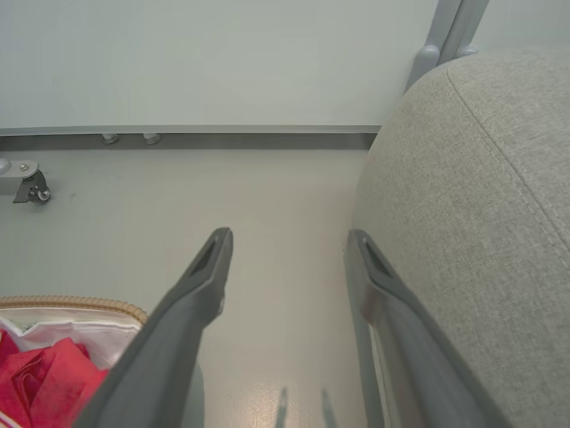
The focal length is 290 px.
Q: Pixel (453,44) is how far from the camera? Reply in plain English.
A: Looks like 47.7 centimetres.
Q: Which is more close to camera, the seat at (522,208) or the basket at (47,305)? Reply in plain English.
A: That would be the seat.
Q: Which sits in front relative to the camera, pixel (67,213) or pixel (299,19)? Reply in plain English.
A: pixel (299,19)
